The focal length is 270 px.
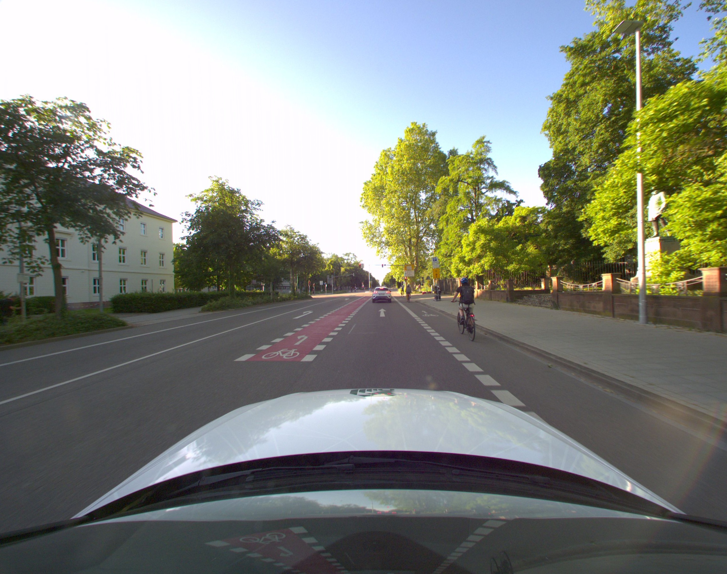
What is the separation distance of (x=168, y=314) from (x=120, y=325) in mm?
8839

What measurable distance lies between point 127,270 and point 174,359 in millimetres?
41633

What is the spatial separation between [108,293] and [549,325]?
4573cm

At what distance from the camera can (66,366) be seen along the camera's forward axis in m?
5.84

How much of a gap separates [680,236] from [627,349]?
840cm

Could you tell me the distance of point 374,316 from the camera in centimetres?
1323

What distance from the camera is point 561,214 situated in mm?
31956

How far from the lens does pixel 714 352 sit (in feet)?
16.0

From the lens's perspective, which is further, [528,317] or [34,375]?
[528,317]

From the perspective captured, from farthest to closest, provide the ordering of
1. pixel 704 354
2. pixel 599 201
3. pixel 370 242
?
pixel 370 242, pixel 599 201, pixel 704 354

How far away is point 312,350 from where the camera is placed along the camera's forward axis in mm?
6676

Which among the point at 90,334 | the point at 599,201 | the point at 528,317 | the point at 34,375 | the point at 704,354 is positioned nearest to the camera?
the point at 704,354

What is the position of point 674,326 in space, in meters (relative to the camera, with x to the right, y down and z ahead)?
(8.11, 1.07, 7.22)

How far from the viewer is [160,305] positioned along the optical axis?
2306 cm

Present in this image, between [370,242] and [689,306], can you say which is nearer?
[689,306]

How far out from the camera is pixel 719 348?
504 centimetres

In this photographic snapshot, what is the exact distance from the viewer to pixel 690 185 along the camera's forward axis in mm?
7022

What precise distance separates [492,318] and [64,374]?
12.0 meters

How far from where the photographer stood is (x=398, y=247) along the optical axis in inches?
2188

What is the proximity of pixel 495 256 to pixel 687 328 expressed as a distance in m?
13.3

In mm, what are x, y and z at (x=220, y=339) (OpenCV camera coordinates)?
(-4460, 1617, 8176)

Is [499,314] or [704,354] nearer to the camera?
[704,354]

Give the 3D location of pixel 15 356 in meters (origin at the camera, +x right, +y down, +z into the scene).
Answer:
(-9.78, 1.94, 7.53)
